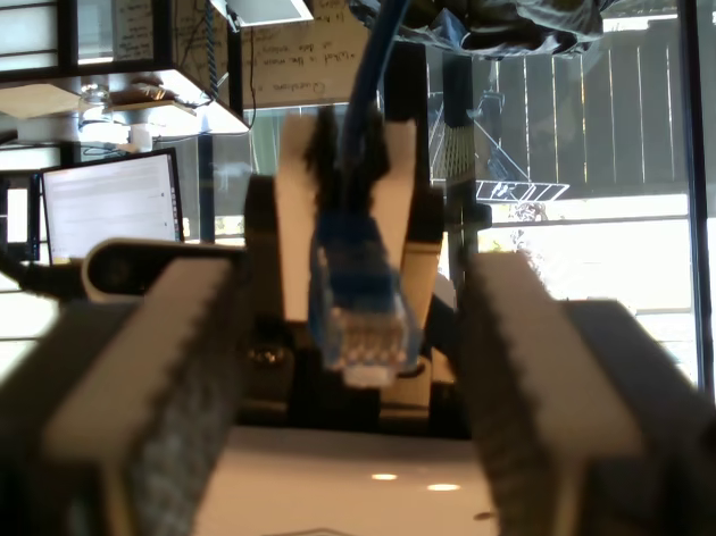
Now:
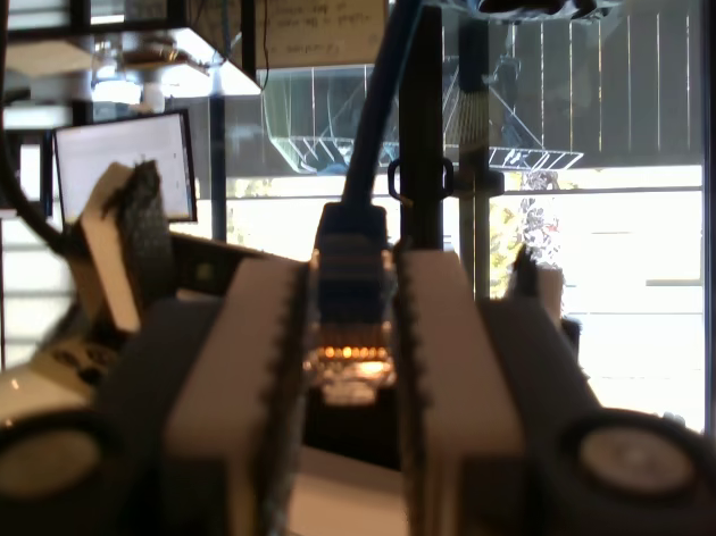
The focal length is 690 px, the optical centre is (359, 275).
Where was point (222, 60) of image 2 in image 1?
[208, 100]
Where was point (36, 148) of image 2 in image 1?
[24, 190]
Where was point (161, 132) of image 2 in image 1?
[149, 171]
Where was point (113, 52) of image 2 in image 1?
[99, 93]
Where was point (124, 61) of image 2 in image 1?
[111, 102]
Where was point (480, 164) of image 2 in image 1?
[467, 196]
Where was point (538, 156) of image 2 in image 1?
[524, 188]
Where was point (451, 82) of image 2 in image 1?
[437, 117]
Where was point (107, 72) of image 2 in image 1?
[94, 113]
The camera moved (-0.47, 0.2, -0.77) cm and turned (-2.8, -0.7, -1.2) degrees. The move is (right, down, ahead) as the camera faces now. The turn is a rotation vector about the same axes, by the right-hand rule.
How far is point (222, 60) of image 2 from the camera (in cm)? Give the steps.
Match in image 1: (208, 100)
Lens distortion: small
Corrected for the turn = (208, 100) rotated by (2.8, 0.7, 1.2) degrees = (219, 61)
Shift in x = 219 − 222 = -3 px, too small to triangulate
Depth by eye ≈ 186.5 cm
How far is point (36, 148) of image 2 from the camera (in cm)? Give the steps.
Match in image 1: (24, 190)
Lens distortion: small
Corrected for the turn = (24, 190) rotated by (2.8, 0.7, 1.2) degrees = (34, 149)
Shift in x = 34 − 36 = -2 px, too small to triangulate
Depth by eye ≈ 221.2 cm
